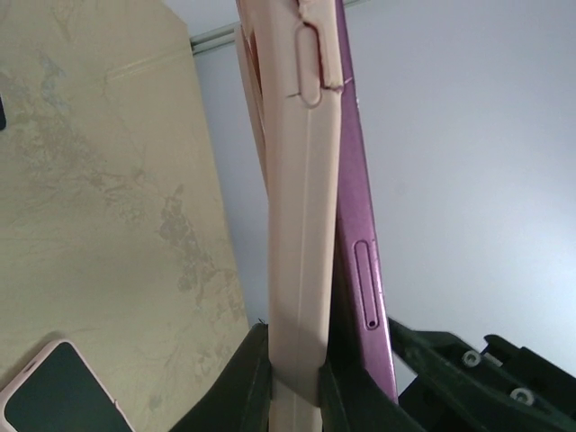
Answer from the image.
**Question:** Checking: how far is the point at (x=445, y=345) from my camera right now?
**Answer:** about 14.0 centimetres

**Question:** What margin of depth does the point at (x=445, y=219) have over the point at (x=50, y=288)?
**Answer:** about 41.0 centimetres

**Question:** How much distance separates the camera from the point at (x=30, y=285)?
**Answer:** about 29.3 centimetres

